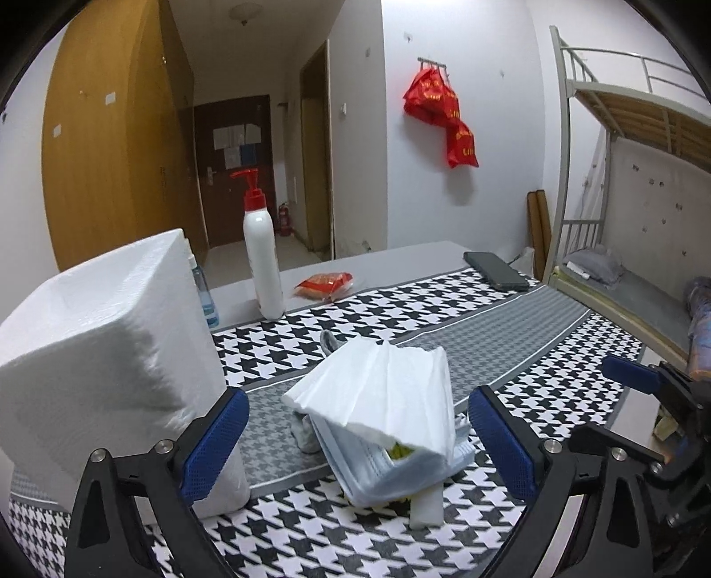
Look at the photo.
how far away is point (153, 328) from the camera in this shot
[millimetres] Roughly 86 millimeters.
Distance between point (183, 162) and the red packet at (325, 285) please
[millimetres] Looks like 2793 millimeters.
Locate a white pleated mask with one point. (382, 396)
